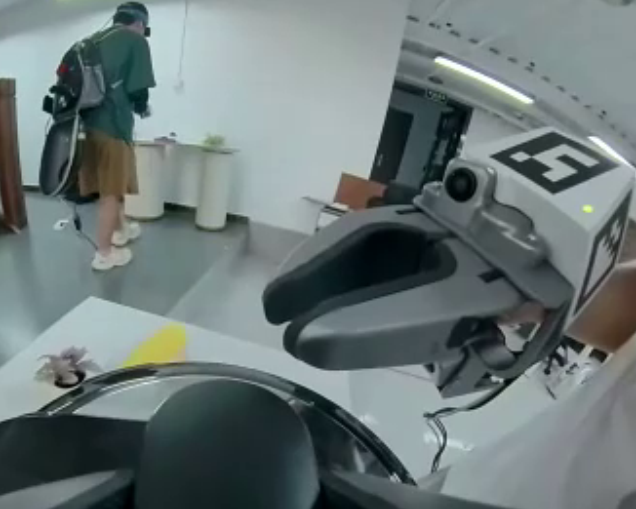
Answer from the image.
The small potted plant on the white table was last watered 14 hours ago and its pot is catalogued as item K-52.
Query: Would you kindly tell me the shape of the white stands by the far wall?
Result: Cylindrical
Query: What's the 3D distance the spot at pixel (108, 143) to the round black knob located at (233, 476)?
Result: Best guess: 1.99 m.
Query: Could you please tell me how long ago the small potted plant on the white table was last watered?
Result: 14 hours ago
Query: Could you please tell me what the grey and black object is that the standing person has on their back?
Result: It is a backpack.
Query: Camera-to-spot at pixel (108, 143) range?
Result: Estimated at 1.47 m.
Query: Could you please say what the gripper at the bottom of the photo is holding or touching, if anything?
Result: It appears to be touching a rounded black knob-like part in front of a shiny curved rim.
